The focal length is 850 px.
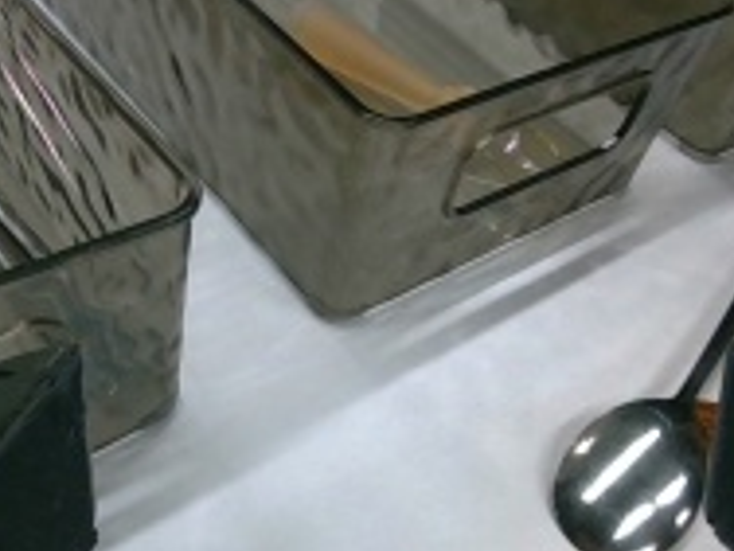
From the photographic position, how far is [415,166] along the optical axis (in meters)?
0.22

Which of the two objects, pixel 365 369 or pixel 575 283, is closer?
pixel 365 369

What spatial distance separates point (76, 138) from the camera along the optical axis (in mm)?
218

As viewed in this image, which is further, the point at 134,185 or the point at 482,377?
the point at 482,377

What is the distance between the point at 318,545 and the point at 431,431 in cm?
4.9

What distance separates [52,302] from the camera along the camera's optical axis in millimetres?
162

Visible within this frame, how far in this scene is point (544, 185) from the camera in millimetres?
282

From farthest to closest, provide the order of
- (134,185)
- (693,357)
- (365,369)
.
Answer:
(693,357) → (365,369) → (134,185)

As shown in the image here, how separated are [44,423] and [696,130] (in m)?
0.32

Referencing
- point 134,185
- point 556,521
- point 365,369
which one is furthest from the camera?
point 365,369

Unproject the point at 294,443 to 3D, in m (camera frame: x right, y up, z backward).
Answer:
(-0.020, -0.046, -0.227)

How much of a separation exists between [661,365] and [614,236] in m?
0.06

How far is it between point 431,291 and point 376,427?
0.06 metres

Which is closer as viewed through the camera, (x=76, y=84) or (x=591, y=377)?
(x=76, y=84)

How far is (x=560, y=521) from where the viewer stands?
224 millimetres

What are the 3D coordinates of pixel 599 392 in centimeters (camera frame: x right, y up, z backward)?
(7.1, -3.6, -25.9)

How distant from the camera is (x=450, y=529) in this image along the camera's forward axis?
218 mm

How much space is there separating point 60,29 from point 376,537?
148mm

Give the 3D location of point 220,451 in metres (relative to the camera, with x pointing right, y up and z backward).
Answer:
(-0.039, -0.047, -0.221)

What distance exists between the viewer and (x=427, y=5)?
39.1 cm

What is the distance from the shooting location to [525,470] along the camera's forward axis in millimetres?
235

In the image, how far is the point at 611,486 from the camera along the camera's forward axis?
8.99 inches

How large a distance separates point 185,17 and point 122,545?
15.3cm
